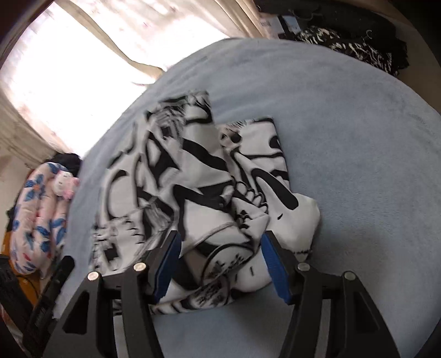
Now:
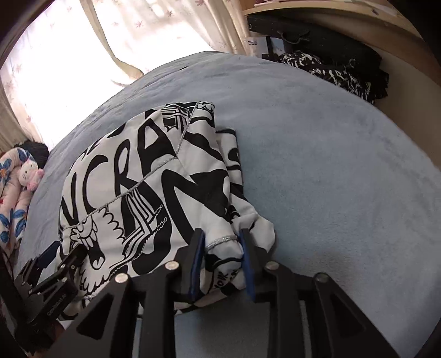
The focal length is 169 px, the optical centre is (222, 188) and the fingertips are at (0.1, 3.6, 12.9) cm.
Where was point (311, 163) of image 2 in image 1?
[350, 146]
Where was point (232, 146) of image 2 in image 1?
[272, 134]
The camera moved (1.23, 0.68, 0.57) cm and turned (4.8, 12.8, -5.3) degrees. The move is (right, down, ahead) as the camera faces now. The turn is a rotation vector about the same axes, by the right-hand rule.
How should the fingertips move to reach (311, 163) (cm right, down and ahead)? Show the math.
Same point in image 1: (350, 146)
Lens distortion: too large to triangulate
Depth ≈ 17.6 cm
Right of the camera ≈ 10.4 cm
Down from the camera ≈ -3.0 cm
From the fingertips = (right, down, depth) - fingertips = (10.4, -3.0, 17.6) - (0.1, 3.6, 12.9) = (10.3, -6.6, 4.7) cm
Between the fingers? no
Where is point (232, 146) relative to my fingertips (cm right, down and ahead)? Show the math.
Same point in image 1: (272, 134)
Lens distortion: small
Without the rotation = (272, 134) rotated by (-4.8, -12.8, 5.3) degrees = (236, 154)
Parallax in y = 154 - 146 = 8 px, too small to triangulate
Depth ≈ 20.8 cm
Right of the camera = (x - centre x) * depth / focal length = (232 - 222) * 20.8 / 169 = 1.2 cm
Down from the camera = (y - centre y) * depth / focal length = (146 - 188) * 20.8 / 169 = -5.2 cm
From the fingertips = (right, down, depth) - fingertips = (1.2, -5.2, 20.8) - (0.1, 3.6, 12.9) = (1.1, -8.8, 7.9) cm
Between the fingers? no
